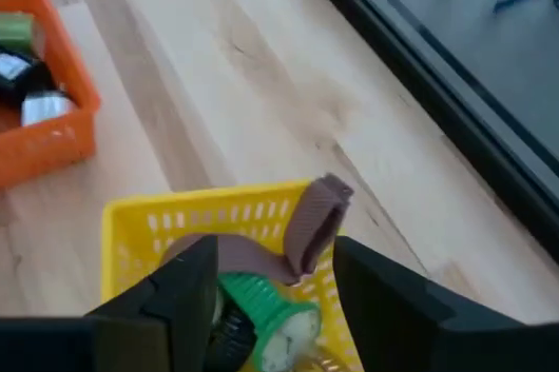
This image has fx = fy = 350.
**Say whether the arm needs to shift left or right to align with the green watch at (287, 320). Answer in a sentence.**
For alignment with the green watch at (287, 320), the direction of travel is right.

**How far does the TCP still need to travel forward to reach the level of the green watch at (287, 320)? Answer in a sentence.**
Counting only the direction the gripper points, the green watch at (287, 320) is ahead of the jaw tips by 3.8 cm.

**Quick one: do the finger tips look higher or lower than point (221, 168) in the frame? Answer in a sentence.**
The finger tips are lower in the frame.

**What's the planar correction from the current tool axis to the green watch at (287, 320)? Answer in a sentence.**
In the gripper frame, pointing the fingers straight at the green watch at (287, 320) calls for a shift of 1.0 cm to the right and 6.1 cm down.

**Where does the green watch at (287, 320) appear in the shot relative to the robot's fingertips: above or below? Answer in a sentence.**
In the shot, the green watch at (287, 320) is below the robot's fingertips.

